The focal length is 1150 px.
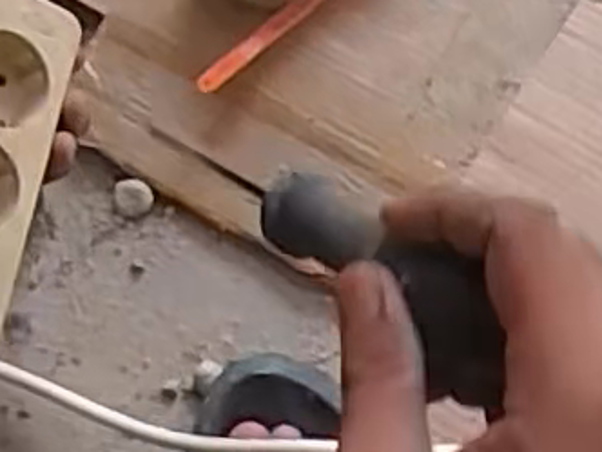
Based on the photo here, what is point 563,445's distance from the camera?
10.04 inches

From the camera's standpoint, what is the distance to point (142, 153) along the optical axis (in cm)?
71.6

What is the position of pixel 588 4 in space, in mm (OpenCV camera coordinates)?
(182, -140, 713)

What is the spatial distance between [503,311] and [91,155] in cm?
49.1

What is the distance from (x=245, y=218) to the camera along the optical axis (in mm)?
706

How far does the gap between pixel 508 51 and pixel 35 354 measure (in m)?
0.339

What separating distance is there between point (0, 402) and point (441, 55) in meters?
0.332

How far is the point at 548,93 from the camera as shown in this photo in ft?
2.290

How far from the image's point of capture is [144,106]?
2.351ft

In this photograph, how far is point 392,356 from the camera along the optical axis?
28.8cm

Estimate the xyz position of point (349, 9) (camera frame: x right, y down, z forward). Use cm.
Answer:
(3.0, -13.7, 72.0)

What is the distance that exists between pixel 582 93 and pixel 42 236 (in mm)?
346

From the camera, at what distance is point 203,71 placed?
2.255 feet

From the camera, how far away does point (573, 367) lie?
25.7 centimetres

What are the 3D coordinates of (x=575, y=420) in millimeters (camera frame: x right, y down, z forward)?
(60, 42, 255)

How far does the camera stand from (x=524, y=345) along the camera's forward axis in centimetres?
26.6

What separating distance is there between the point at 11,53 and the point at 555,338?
0.916ft
